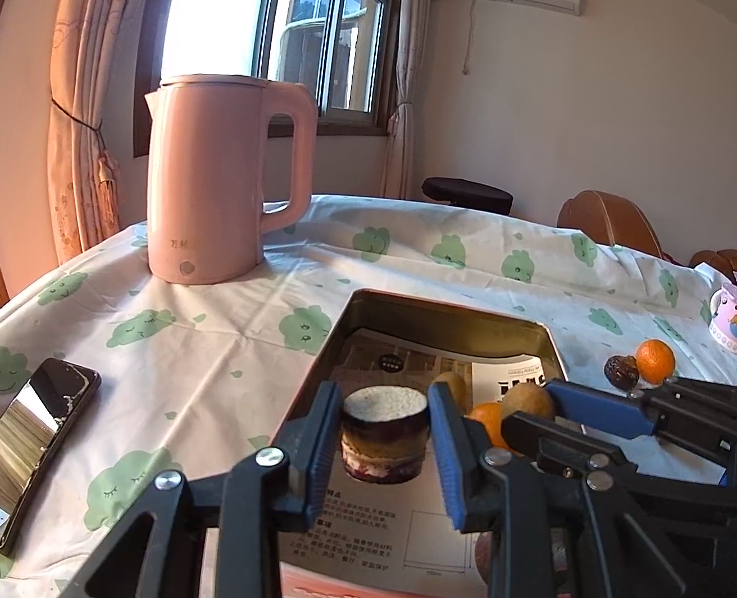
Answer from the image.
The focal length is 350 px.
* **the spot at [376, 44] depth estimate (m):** 1.829
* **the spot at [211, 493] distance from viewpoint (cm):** 6.8
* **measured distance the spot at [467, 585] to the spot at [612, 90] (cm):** 276.8
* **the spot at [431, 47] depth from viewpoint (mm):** 2069
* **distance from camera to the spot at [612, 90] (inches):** 64.1
